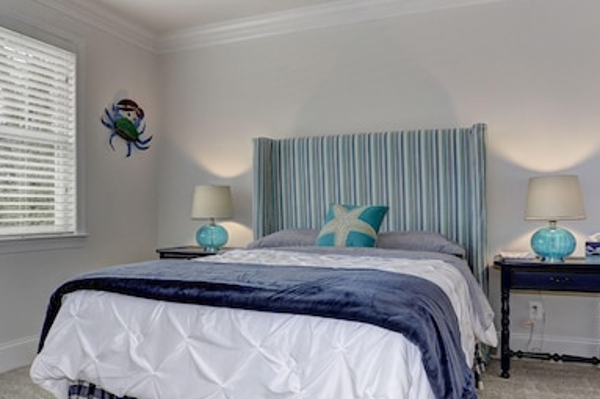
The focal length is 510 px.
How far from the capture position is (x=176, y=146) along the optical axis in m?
4.84

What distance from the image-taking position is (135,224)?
4.58 meters

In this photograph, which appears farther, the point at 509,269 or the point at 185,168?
the point at 185,168

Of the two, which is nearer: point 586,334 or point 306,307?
point 306,307

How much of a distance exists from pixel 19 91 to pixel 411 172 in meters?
2.82

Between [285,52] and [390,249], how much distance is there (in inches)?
79.4

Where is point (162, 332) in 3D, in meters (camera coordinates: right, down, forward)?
(-0.53, 0.52, 1.95)

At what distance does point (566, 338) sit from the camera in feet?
11.4

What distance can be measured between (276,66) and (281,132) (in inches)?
22.4

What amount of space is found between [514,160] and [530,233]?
1.75 ft

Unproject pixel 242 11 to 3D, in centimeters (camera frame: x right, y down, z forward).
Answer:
(-48, -156, 429)

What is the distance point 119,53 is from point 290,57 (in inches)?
58.3

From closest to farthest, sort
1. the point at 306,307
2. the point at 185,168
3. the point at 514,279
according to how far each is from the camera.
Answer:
1. the point at 306,307
2. the point at 514,279
3. the point at 185,168

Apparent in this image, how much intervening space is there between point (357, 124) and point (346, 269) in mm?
2106

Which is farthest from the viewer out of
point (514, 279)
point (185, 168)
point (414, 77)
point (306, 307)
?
point (185, 168)

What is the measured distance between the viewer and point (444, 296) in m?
2.04

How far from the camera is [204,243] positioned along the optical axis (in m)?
4.20

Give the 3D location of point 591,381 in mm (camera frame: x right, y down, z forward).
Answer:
(1802, 1125, 3091)

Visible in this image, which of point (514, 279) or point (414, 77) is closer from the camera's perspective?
point (514, 279)

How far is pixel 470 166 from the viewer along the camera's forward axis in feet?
11.7

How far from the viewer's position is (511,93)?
366 cm

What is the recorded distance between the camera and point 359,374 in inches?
62.5

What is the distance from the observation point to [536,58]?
3.61 meters
